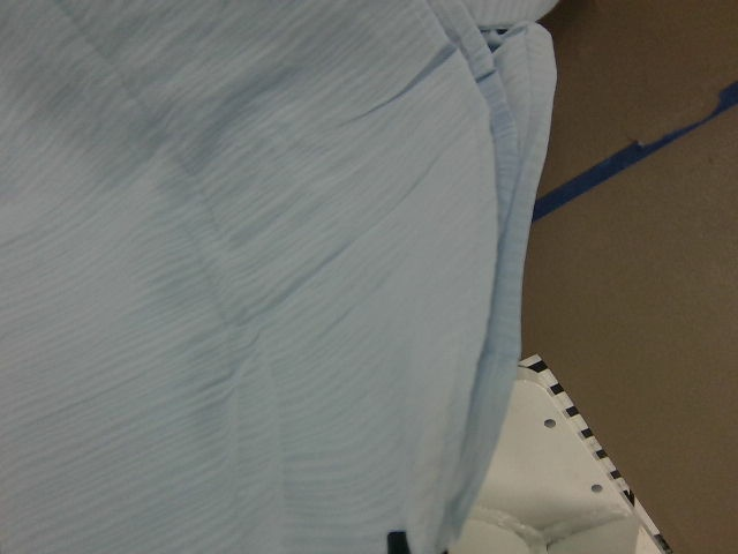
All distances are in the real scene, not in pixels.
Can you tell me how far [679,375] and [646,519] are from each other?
0.390 ft

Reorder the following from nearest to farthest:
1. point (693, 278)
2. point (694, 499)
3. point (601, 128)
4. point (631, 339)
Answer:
1. point (601, 128)
2. point (693, 278)
3. point (631, 339)
4. point (694, 499)

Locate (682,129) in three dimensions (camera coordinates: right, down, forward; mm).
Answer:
(157, -73, 268)

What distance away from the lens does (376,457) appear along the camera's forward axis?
0.218 meters

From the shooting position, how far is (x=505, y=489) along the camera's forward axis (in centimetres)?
37.7

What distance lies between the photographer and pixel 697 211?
28.5 centimetres

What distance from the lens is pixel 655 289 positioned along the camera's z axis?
30.6 cm

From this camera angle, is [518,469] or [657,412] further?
[518,469]

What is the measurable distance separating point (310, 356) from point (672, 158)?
211mm

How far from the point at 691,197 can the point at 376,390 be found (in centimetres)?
19.7

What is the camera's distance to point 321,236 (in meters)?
0.269

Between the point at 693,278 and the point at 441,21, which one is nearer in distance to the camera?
the point at 441,21

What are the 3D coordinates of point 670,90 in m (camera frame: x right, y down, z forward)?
(0.147, -0.091, 0.261)

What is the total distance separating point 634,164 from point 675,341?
0.114 meters

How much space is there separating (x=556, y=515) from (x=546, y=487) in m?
0.025

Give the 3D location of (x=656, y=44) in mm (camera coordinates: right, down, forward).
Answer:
(136, -110, 253)

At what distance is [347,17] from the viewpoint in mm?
262

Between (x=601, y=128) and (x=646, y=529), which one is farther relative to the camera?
(x=646, y=529)

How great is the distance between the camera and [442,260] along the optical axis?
242mm

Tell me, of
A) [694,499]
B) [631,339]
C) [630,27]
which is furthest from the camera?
[694,499]

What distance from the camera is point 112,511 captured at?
0.251 m

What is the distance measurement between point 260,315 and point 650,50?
0.230 meters

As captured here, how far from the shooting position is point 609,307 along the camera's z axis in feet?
1.036
